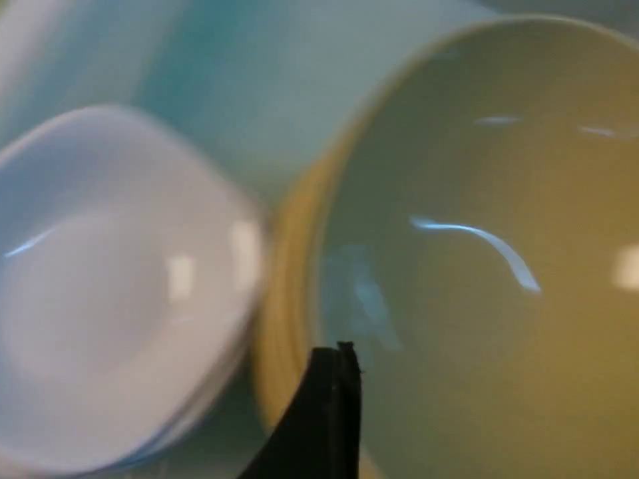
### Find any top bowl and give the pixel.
(506, 232)

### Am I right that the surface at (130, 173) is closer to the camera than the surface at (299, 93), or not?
Yes

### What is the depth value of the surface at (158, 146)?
About 0.263 m

